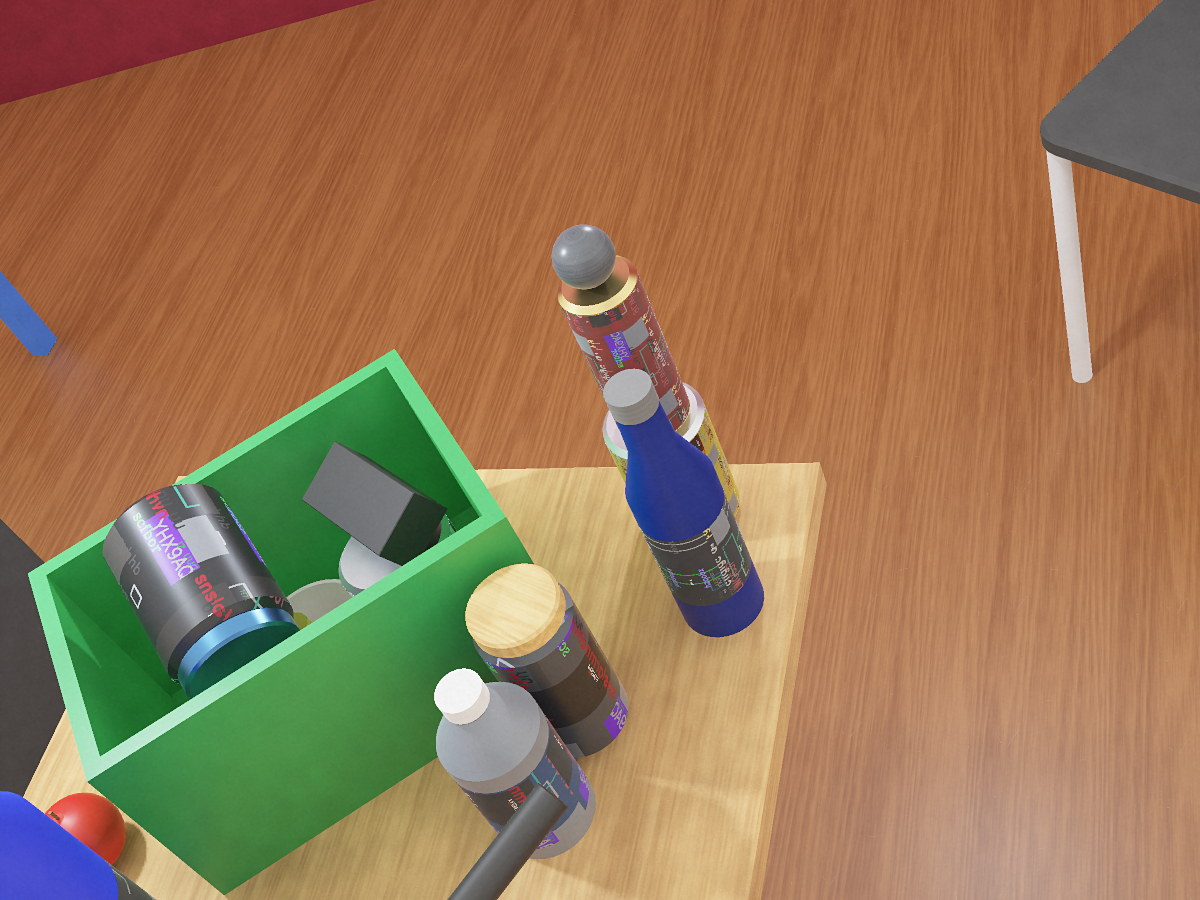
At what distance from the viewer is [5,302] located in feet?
9.429

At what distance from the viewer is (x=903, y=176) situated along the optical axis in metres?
2.526

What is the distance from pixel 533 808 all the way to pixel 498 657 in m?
0.120

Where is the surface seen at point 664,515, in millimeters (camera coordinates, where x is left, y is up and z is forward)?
(-40, -41, 923)

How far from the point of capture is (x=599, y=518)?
44.36 inches

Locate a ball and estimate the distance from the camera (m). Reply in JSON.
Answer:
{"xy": [583, 256], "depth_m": 0.893}

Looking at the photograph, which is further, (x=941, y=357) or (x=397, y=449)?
(x=941, y=357)

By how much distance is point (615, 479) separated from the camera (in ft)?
3.763

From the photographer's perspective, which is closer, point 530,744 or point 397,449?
point 530,744

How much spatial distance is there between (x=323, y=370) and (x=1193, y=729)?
1.597 metres

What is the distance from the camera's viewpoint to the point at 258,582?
942 mm

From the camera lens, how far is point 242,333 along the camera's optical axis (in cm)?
282.7

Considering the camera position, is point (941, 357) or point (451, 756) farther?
point (941, 357)

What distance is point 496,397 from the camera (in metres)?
2.493

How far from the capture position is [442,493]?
1.150 metres

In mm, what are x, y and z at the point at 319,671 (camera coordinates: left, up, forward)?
(177, -140, 930)

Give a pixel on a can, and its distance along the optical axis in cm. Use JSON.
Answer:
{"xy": [624, 335], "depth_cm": 92.9}

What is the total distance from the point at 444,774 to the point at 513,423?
4.735 feet

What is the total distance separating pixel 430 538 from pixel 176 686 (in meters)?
0.294
